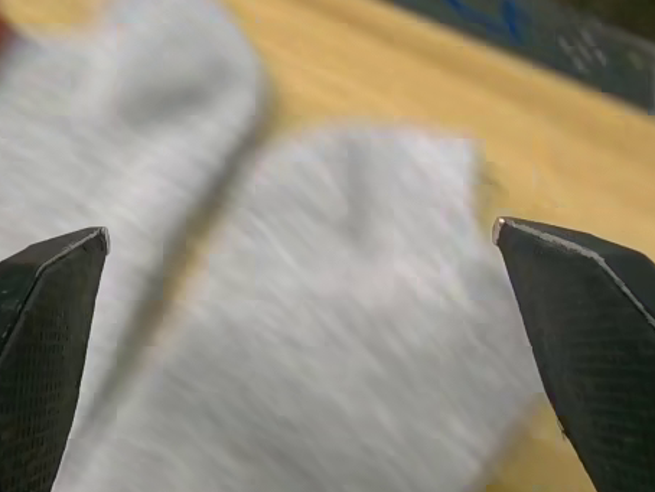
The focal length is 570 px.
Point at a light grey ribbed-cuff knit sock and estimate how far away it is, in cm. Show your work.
Location: (344, 383)
Endpoints: (191, 297), (488, 469)
Size in pixels = √((488 − 191)² + (469 − 297)²) = 343 px
Actual size ≈ 7.8 cm
Depth = focal length × actual size ÷ size in pixels = 570 × 7.8 ÷ 343 = 13.0 cm
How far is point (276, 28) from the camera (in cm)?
17.5
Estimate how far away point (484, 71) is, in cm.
16.7
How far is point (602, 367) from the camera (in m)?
0.073
